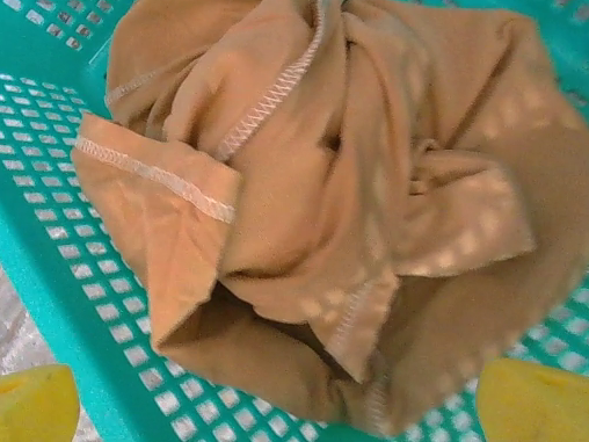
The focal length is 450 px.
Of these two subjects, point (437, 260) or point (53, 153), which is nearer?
point (437, 260)

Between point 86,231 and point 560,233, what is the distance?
195 mm

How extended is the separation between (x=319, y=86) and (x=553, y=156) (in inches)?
3.99

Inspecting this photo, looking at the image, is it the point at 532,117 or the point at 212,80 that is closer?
the point at 212,80

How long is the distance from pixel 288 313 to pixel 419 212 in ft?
0.219

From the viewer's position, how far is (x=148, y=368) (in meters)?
0.165

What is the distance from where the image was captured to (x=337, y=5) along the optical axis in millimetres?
200

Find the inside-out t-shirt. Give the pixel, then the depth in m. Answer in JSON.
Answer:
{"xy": [364, 166], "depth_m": 0.165}

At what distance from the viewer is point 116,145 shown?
0.640ft

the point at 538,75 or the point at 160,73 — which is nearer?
the point at 538,75

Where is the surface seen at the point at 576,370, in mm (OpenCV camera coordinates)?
(90, 48, 149)

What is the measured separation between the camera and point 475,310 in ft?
0.601

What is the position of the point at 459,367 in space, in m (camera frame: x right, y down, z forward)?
(0.064, 0.057, 0.180)

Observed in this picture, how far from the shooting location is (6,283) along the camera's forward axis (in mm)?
308

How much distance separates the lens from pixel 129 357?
0.535 feet

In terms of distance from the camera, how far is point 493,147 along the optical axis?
0.196 m

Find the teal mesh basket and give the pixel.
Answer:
(5, 166)

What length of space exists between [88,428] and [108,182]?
17.5 centimetres

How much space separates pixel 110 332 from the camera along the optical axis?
0.166 m
